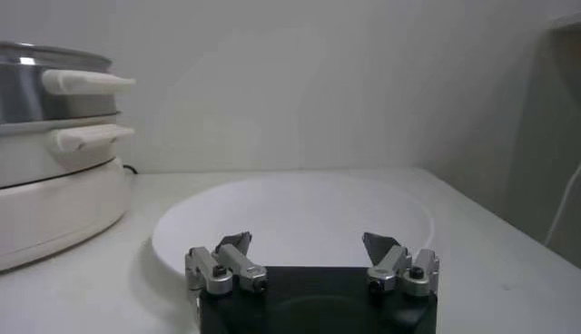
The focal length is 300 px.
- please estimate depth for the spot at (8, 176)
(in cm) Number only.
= 28.0
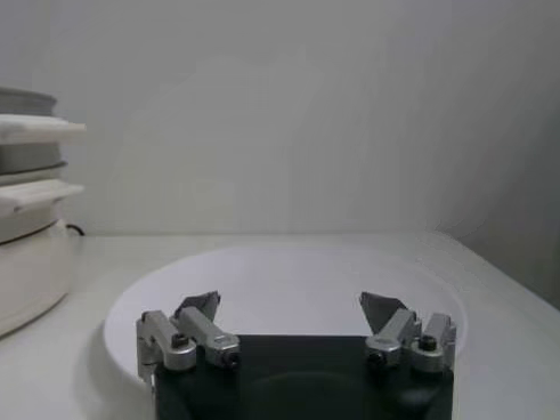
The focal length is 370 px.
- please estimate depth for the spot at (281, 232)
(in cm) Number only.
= 65.5
